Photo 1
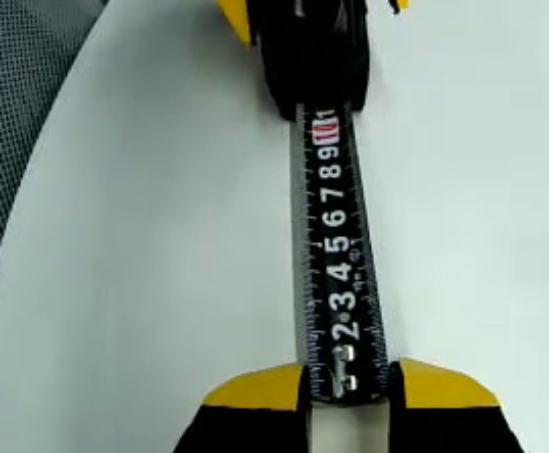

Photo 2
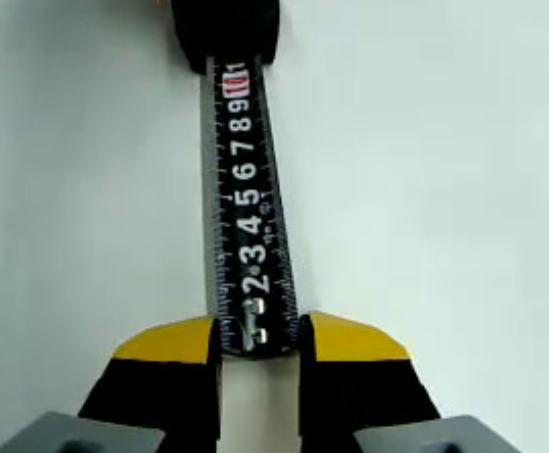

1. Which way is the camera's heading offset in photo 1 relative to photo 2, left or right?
Left.
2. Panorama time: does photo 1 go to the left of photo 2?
Yes.
